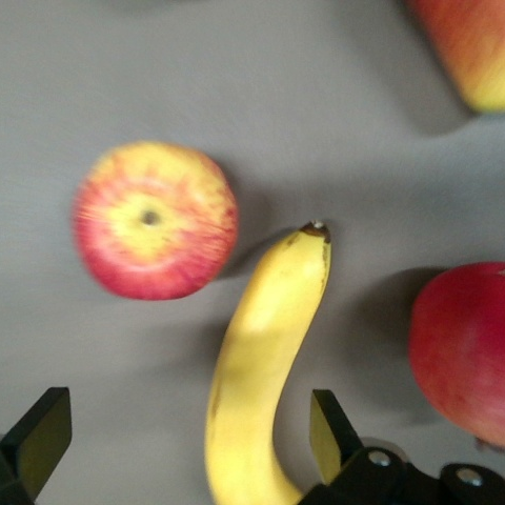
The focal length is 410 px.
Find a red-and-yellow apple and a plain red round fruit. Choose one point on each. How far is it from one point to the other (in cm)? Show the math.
Red-and-yellow apple: pixel (155, 220), depth: about 16.5 cm
Plain red round fruit: pixel (486, 351), depth: about 15.5 cm
Gap in the image plane: about 13.8 cm
Depth gap = 16.5 - 15.5 = 1.0 cm
Straight-line distance = sqrt(gap in the image plane^2 + depth gap^2) = sqrt(13.8^2 + 1.0^2) = 13.8 cm
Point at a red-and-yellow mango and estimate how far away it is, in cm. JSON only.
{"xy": [490, 46], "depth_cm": 16.1}
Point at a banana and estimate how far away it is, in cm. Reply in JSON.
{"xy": [267, 347], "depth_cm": 19.5}
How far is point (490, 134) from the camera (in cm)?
20.3
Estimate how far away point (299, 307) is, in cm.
19.4
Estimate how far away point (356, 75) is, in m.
0.21
